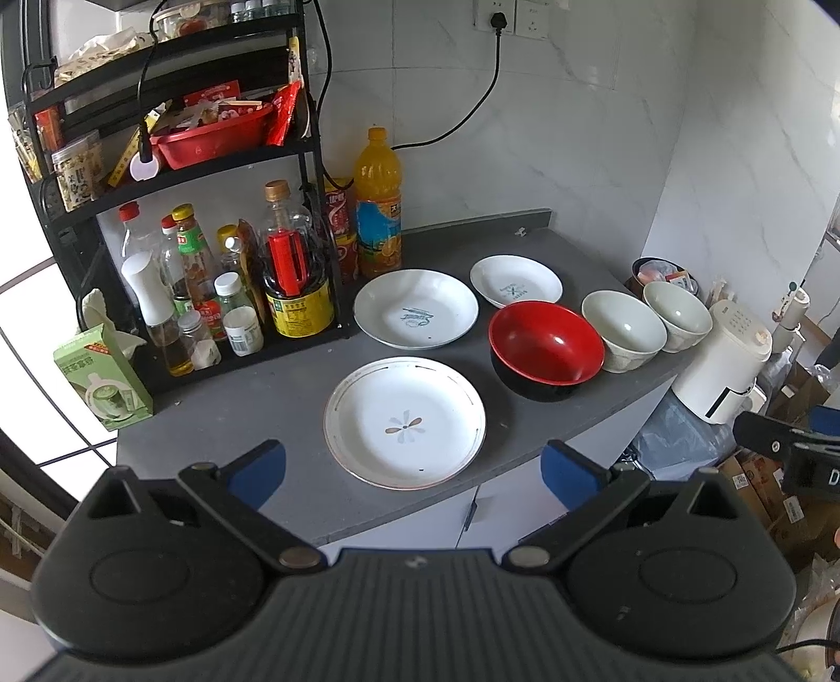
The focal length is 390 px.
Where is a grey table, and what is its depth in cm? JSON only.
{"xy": [251, 410], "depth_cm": 51.6}
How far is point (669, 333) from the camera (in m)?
0.556
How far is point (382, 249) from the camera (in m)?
0.681
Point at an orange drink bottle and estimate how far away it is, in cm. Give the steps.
Position in the image: (376, 205)
Endpoints: (355, 201), (401, 201)
Size in the image = 401 - 355 = 46 px
Real size ~ 7.8 cm
Depth = focal length * real size / size in the image = 390 * 7.8 / 46 = 66.1 cm
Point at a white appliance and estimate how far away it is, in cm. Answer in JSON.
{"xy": [727, 363], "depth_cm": 67.0}
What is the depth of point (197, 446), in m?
0.469
